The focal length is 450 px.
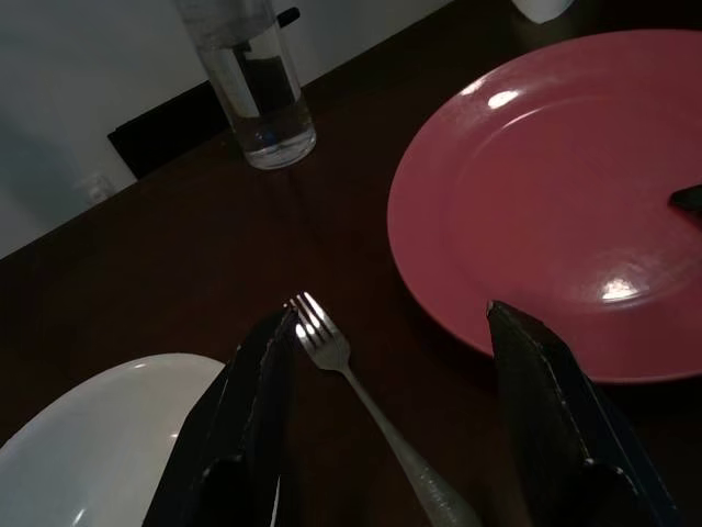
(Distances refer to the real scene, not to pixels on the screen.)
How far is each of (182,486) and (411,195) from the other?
8.45 inches

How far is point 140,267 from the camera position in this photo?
35.8 centimetres

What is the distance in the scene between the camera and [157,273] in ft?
1.13

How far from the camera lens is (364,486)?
185 millimetres

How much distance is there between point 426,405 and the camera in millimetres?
204

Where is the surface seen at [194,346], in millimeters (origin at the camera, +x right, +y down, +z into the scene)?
(-101, 53, 280)

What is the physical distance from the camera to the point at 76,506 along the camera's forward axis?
0.20 metres

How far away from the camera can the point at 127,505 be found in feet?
0.67

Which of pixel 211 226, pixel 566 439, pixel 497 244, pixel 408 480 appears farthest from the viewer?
pixel 211 226

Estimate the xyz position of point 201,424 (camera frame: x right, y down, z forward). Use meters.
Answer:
(-0.024, 0.026, 0.070)

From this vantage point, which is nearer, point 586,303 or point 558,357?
point 558,357

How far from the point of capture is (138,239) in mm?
388

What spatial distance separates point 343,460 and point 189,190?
31.5 cm

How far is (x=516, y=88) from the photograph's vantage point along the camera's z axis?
0.29 metres

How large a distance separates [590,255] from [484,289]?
5.3 centimetres

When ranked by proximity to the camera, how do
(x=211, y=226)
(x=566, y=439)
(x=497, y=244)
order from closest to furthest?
(x=566, y=439) → (x=497, y=244) → (x=211, y=226)

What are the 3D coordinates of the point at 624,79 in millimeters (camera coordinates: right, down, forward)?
(159, -108, 261)

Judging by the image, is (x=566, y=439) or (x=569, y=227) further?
(x=569, y=227)

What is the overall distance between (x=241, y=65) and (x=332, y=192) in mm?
119

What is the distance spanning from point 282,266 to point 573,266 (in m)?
0.18

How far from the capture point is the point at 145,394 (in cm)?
21.8

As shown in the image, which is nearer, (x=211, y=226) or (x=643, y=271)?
(x=643, y=271)

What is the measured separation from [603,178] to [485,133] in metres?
0.08
